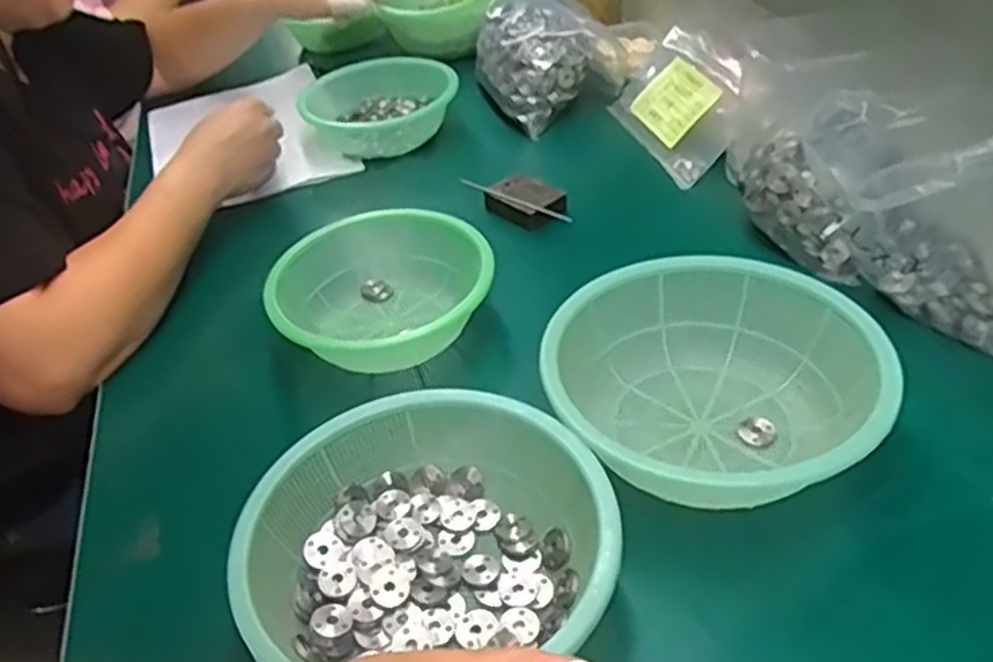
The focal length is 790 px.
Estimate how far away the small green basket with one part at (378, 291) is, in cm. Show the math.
Endpoints: (263, 288), (490, 288)
Actual span: about 17.0 cm
Span in the image = 490 - 263 = 227 px
Distance = focal length * actual span / span in the image = 790 * 17.0 / 227 = 59.2 cm
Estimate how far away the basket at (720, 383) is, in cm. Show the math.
Endpoints: (541, 383), (904, 383)
Actual span: about 21.6 cm
Span in the image = 904 - 541 = 363 px
Distance = focal length * actual span / span in the image = 790 * 21.6 / 363 = 47.0 cm
